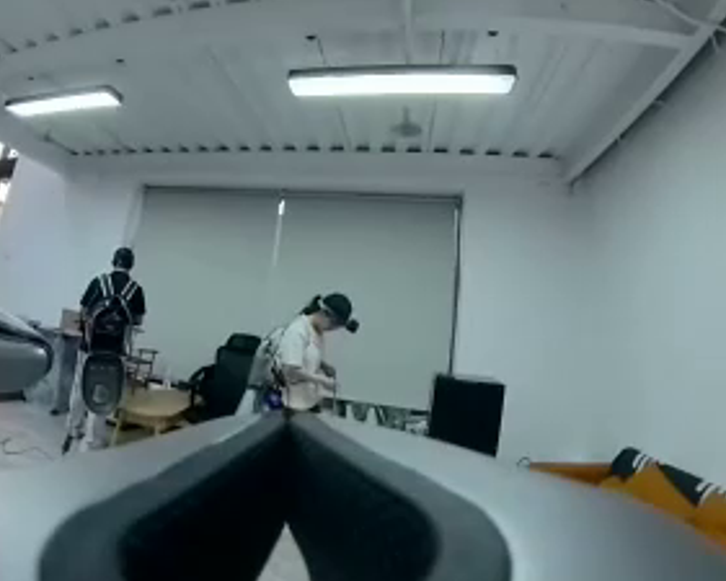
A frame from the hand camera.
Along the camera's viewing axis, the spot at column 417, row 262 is 380.5 centimeters out.
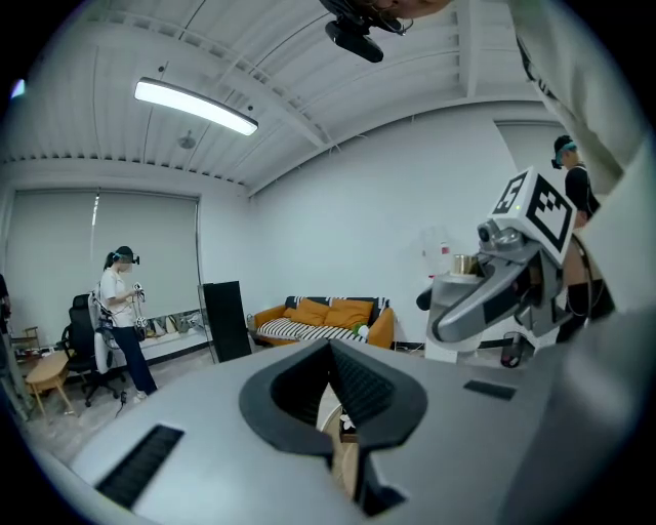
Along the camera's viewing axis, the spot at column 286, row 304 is 251.1 centimeters out.
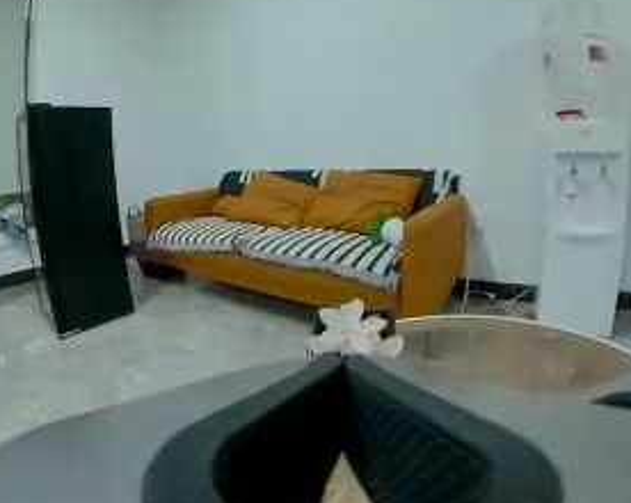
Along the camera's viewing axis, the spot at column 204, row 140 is 260.3 centimeters out.
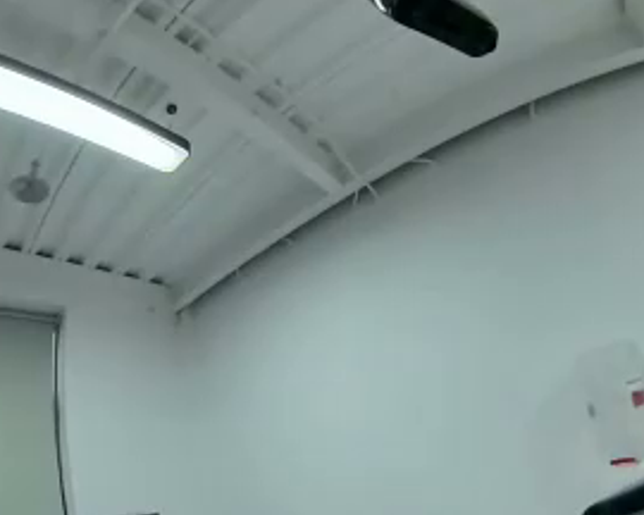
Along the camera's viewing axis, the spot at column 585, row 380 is 112.9 centimeters out.
